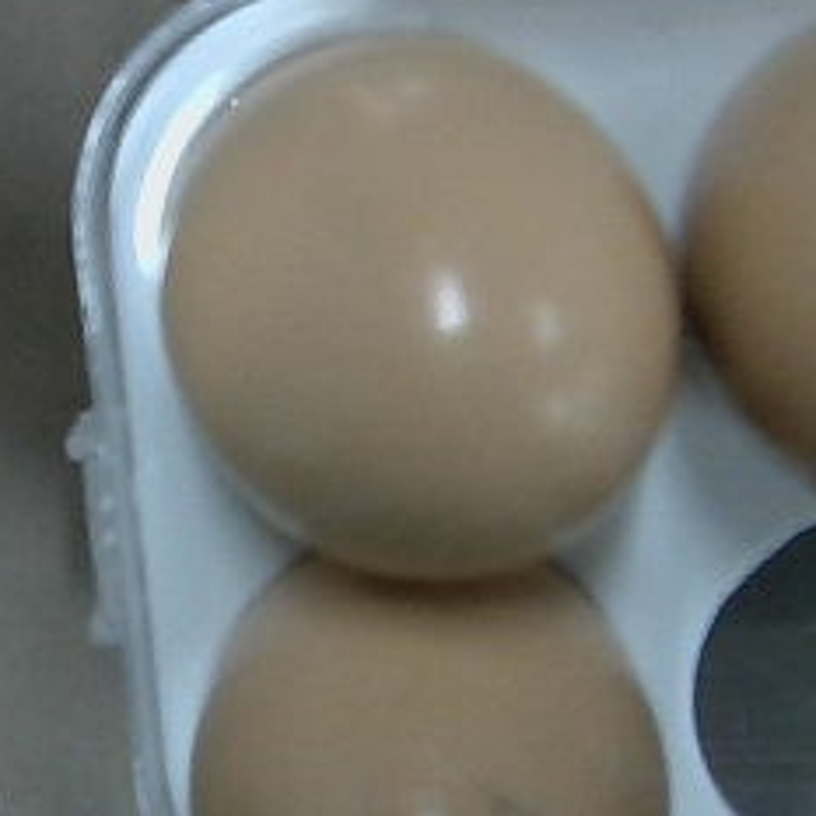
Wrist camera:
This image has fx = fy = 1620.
### Reading the picture upward from its lower edge, which comes last, the smooth tan egg at (422, 313) or the brown egg at (429, 768)?
the smooth tan egg

### If y grows downward from the top of the photo, does the smooth tan egg at (422, 313) have a smaller y than the brown egg at (429, 768)?
yes

